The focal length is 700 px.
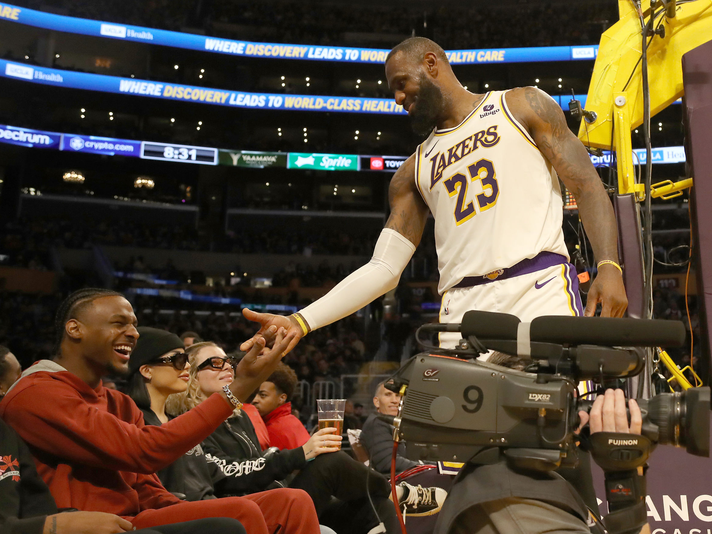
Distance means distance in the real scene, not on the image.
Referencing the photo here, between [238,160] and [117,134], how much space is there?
3732mm

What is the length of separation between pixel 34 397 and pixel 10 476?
0.27 m

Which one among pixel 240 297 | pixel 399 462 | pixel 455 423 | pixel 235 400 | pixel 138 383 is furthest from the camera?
pixel 240 297

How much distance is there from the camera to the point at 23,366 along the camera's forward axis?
14.7 meters

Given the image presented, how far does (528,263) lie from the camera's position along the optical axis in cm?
224

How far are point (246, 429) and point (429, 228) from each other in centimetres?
1957

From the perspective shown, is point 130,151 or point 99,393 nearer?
point 99,393

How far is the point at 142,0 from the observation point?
23.8 m

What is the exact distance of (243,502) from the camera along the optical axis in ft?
8.29

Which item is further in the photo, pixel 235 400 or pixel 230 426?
pixel 230 426

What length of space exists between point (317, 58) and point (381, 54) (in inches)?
79.1

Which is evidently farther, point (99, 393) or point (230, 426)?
point (230, 426)

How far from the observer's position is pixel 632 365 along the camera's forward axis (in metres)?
1.36

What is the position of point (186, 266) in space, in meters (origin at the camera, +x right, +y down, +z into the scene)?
(-5.14, -0.02, 21.19)

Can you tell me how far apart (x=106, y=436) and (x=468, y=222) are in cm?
141

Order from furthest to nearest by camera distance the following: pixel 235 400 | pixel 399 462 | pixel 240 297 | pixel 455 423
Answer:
pixel 240 297, pixel 399 462, pixel 235 400, pixel 455 423

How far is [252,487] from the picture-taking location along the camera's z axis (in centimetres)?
370

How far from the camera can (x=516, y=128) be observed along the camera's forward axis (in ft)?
7.87

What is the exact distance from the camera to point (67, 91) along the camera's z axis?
22.2m

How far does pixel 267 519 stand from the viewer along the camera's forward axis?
278 cm

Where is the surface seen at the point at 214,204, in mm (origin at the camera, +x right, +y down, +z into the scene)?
(-4887, -2163, 24103)

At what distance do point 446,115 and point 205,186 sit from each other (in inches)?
881

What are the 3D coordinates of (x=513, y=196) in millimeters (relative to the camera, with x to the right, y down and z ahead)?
(522, -234, 2299)
